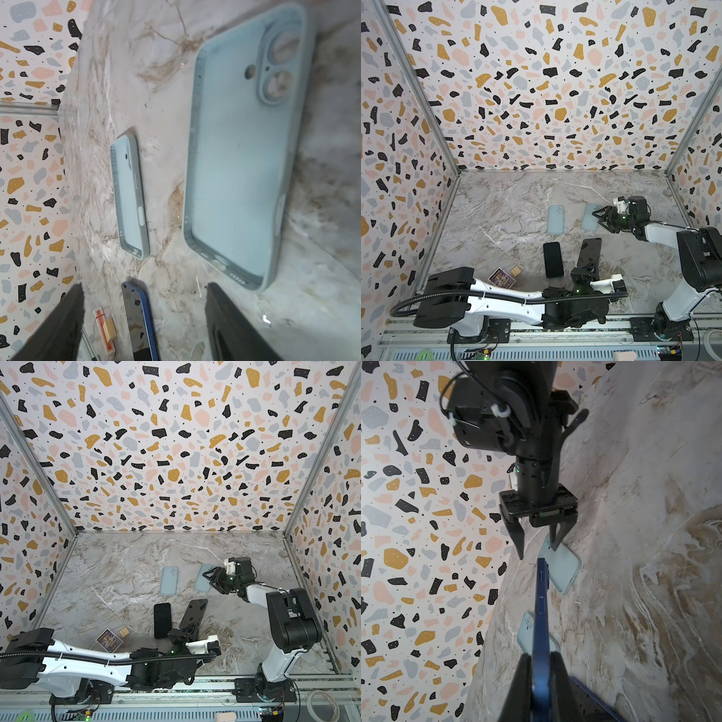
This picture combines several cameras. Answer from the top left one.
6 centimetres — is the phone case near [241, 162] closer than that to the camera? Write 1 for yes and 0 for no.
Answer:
0
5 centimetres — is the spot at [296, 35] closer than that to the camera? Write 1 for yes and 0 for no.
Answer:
0
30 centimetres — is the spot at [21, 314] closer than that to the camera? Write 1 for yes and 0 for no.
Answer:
0
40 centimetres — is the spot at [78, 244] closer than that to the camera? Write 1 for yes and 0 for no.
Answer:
0
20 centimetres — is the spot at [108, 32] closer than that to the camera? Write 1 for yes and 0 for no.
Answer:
0
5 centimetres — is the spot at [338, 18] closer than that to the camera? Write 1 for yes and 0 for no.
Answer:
0
